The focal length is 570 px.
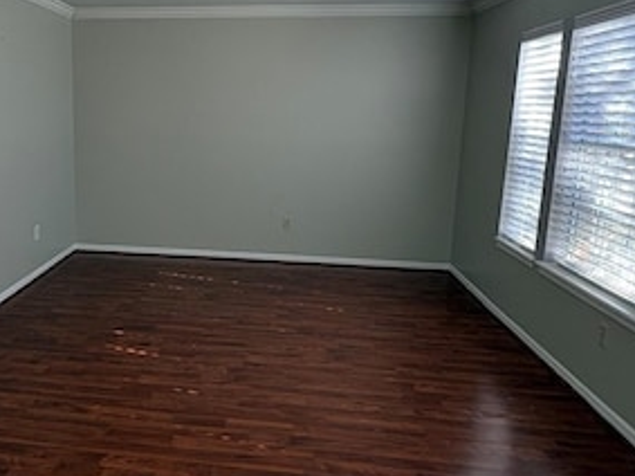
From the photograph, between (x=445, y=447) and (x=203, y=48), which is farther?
(x=203, y=48)

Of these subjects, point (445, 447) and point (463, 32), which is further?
point (463, 32)

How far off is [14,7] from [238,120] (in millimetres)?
2139

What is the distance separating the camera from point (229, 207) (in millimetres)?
5372

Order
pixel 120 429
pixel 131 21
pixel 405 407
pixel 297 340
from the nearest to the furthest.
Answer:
pixel 120 429 → pixel 405 407 → pixel 297 340 → pixel 131 21

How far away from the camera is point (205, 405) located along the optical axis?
280cm

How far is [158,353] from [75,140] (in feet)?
9.08

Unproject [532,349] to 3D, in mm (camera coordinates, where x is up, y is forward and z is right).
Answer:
(-654, 3885, 1226)

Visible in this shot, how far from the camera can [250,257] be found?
5.48 meters

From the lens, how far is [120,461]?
2.28 m

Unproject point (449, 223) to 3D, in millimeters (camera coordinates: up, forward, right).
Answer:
(154, 5530, 1097)

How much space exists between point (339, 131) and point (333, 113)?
173mm

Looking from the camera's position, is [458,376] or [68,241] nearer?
[458,376]

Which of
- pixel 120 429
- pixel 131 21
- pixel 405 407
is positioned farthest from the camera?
pixel 131 21

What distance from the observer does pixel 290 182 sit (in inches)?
211

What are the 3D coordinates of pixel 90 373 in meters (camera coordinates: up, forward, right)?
(-0.74, 2.97, -1.25)

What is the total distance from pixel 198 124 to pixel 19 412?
3.27 meters

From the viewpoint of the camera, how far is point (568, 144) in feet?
11.9

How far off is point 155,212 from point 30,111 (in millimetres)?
1590

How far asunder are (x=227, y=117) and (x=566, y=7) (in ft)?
9.01

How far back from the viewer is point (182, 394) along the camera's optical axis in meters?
2.88

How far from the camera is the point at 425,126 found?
209 inches

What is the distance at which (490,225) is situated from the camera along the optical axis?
4.71 metres
